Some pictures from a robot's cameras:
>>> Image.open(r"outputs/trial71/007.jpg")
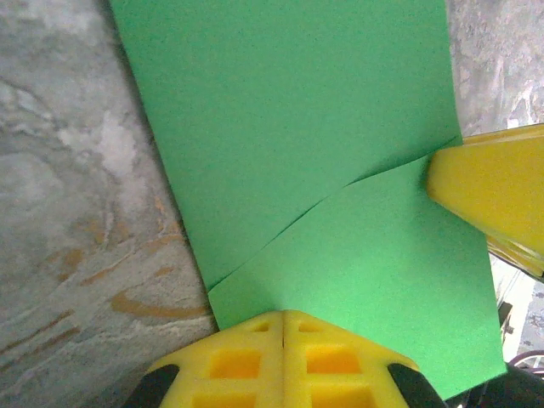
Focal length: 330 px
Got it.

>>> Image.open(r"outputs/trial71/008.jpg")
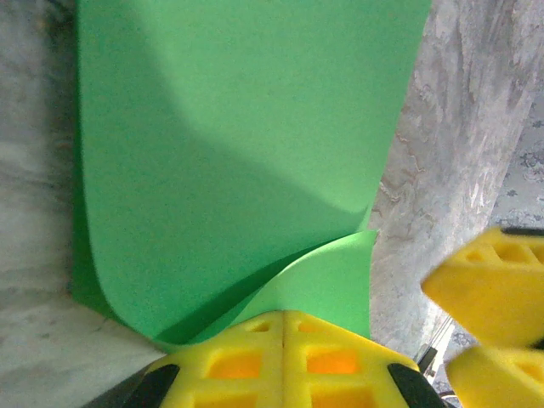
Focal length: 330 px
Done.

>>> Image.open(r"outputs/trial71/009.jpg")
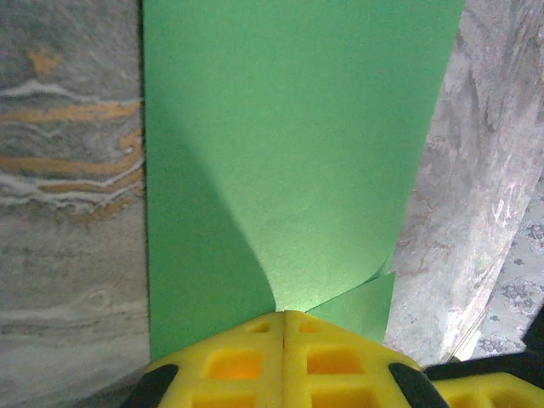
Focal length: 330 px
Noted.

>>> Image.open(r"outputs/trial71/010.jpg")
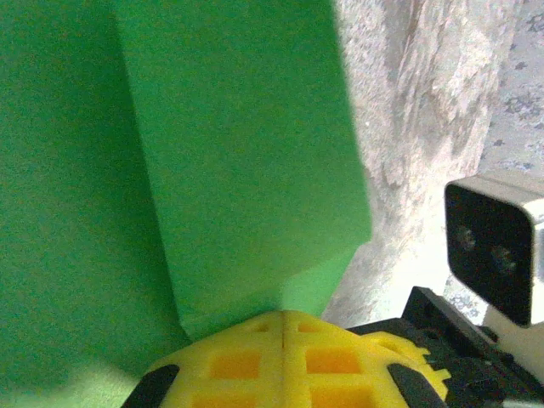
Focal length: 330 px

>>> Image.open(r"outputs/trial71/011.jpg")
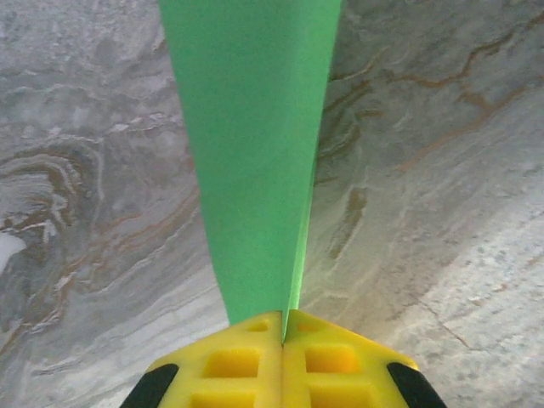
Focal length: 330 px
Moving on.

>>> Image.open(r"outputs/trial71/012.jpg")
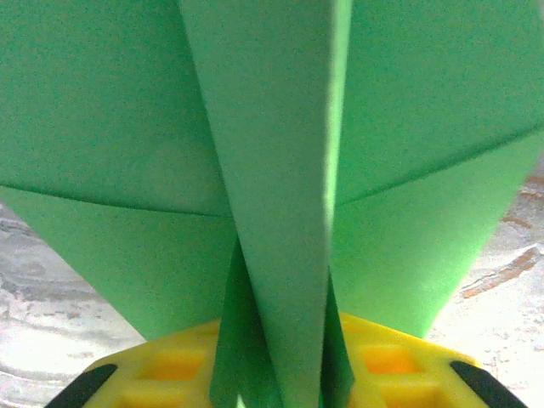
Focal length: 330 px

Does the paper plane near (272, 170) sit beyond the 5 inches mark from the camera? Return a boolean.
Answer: False
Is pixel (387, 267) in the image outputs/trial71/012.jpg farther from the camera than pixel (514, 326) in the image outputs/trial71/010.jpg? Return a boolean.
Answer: False
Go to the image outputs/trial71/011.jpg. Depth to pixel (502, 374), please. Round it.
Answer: 4 inches
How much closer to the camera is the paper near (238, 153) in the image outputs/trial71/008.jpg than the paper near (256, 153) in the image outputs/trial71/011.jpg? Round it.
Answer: 2 inches
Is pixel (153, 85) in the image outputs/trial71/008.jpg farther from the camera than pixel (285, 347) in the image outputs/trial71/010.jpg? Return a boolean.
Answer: False
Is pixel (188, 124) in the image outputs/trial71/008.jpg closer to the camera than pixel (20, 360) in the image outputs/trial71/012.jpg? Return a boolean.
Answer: True
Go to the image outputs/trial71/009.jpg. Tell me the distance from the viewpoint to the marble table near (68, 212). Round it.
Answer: 2 inches
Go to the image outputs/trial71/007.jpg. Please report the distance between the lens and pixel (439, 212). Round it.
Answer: 4 inches
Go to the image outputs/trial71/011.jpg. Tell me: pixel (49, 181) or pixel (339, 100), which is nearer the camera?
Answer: Pixel (339, 100)
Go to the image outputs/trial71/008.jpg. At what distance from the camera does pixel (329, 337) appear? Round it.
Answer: 3 inches
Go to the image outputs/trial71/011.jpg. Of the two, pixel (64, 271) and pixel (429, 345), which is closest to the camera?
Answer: Pixel (429, 345)
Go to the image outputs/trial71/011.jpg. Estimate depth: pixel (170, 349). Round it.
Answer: 5 inches
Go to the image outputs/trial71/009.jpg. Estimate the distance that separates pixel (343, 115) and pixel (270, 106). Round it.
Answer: 1 inch
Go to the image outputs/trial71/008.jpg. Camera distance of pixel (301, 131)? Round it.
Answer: 3 inches
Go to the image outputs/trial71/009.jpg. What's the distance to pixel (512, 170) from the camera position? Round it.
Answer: 11 inches
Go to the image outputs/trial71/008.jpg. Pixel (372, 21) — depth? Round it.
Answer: 3 inches
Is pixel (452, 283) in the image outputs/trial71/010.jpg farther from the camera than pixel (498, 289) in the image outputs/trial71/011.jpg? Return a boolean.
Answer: True
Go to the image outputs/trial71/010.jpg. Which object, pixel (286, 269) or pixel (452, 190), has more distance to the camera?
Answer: Pixel (452, 190)
